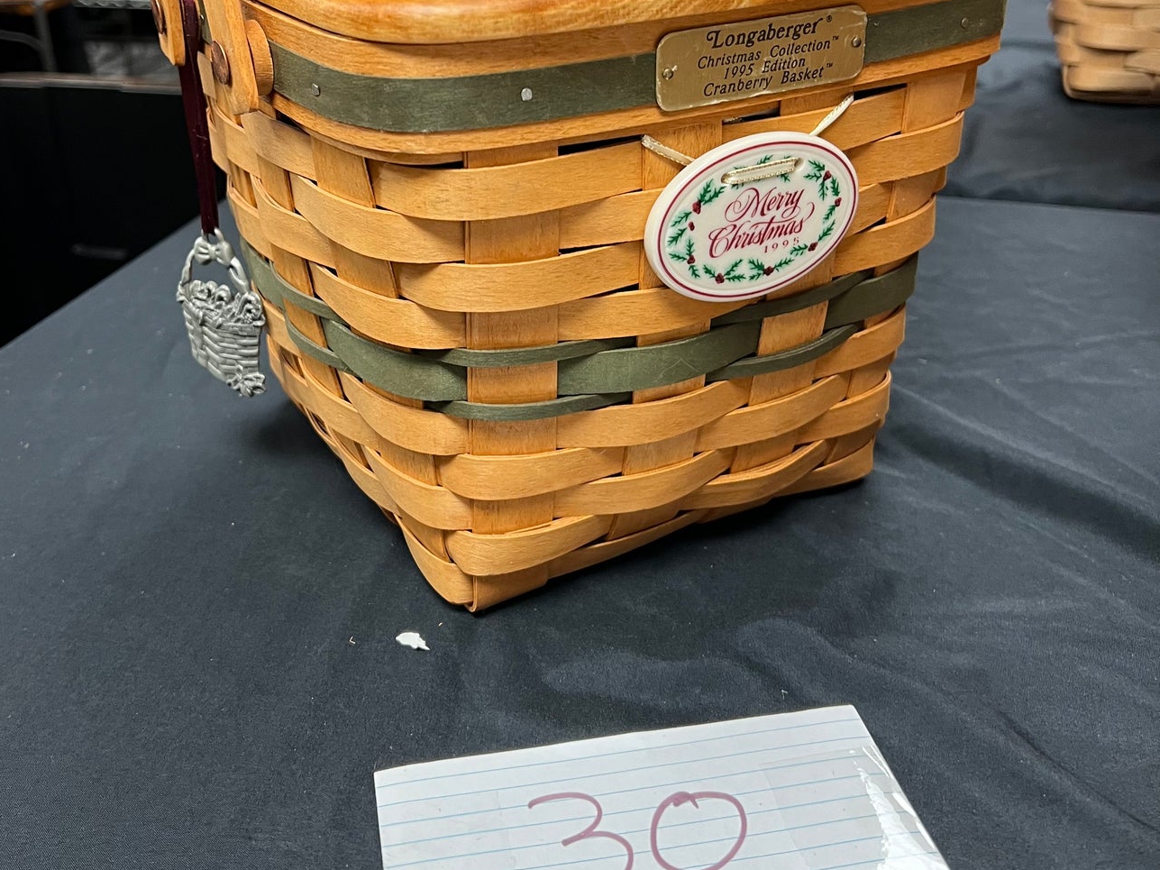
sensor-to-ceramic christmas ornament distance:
44.7 cm
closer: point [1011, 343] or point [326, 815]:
Point [326, 815]
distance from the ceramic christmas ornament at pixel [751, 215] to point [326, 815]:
18.9 cm
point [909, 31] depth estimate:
45.7 cm
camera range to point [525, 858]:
41.8 cm
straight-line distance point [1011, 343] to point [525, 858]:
31.6 cm
